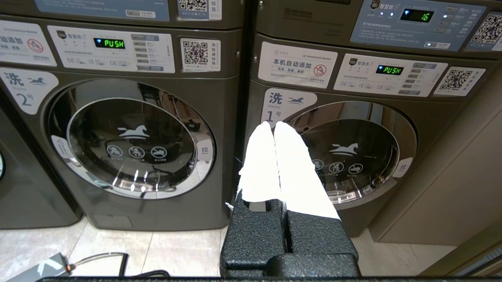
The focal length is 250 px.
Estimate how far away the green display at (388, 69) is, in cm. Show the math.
Physical span ≈ 7.2 cm
Edges: (376, 68), (402, 71)
Span in pixels = √((402 - 376)² + (71 - 68)²) = 26 px
Distance = focal length × physical span / span in pixels = 250 × 7.2 / 26 = 69.2 cm
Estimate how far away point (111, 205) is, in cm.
109.5
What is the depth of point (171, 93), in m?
0.741
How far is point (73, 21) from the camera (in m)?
0.583
